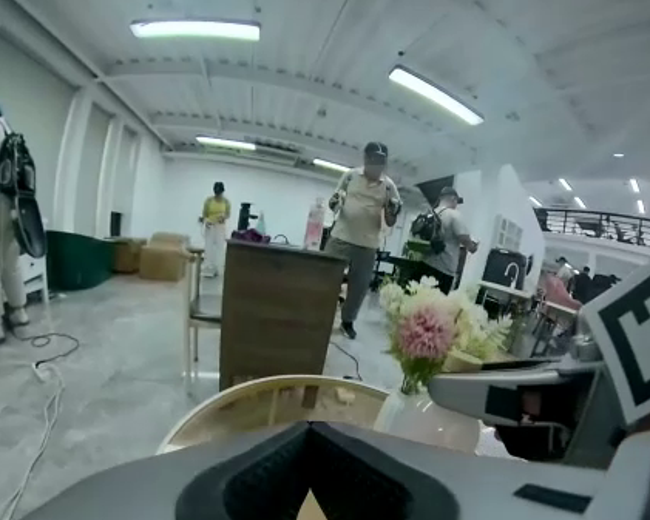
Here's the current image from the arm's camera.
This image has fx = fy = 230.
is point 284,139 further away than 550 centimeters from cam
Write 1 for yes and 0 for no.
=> 0
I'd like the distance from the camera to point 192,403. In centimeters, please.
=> It's about 81.9 centimeters away.
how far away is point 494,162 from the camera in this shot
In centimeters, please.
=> Depth: 316.1 centimeters.
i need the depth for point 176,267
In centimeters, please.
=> I'd estimate 286.2 centimeters.
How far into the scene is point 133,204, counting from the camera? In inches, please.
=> Around 139.8 inches.
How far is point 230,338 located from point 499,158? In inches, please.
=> Estimated: 165.7 inches.
